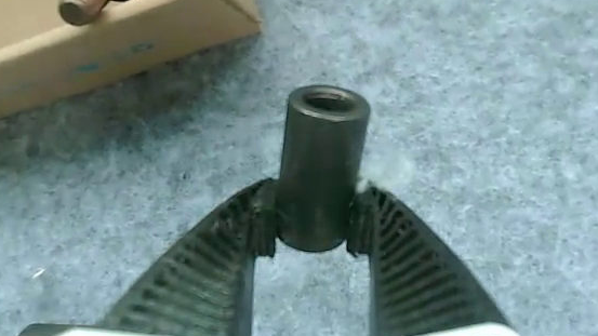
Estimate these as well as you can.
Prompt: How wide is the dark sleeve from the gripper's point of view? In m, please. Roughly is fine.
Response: 0.02 m

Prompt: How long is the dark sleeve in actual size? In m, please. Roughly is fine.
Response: 0.04 m

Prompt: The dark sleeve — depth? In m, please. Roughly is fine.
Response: 0.10 m

